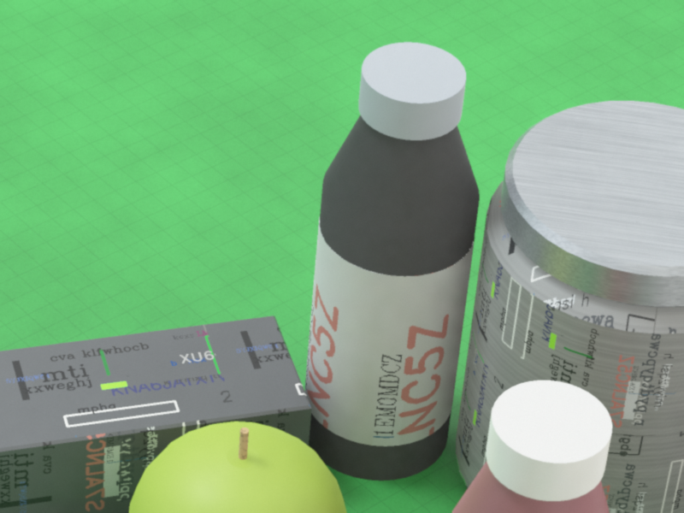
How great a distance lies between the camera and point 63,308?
0.88m

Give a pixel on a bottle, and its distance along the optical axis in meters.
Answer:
(392, 270), 0.772 meters

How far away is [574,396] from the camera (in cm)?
66.2

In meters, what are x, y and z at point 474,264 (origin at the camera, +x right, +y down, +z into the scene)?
(0.046, 0.003, 0.912)

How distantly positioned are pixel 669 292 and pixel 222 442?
133mm

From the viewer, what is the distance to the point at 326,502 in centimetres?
74.7

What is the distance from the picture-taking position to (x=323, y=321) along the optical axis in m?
0.80

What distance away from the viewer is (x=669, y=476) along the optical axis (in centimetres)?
77.8

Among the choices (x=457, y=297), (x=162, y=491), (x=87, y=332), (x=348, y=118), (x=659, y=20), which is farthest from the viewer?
(x=659, y=20)

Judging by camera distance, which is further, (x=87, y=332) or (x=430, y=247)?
(x=87, y=332)

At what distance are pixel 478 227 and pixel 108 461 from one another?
19.5cm

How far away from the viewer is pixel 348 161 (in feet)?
2.52

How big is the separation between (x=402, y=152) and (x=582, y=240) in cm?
5.9

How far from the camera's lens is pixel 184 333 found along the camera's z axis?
0.82m

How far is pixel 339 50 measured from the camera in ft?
3.30

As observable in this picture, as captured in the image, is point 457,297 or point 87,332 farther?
point 87,332

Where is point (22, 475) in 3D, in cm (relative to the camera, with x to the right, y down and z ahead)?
(-9.5, 6.5, 78.3)

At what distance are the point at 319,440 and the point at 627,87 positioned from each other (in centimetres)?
24.2
